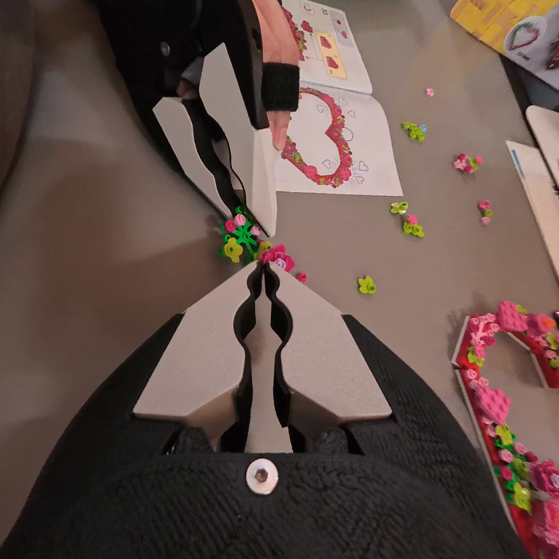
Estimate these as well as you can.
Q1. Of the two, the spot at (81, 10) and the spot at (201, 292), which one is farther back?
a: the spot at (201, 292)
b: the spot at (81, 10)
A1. b

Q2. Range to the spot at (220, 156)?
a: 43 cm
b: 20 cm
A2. b

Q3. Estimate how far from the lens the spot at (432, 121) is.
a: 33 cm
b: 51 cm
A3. a

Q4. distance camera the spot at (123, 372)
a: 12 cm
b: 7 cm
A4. b

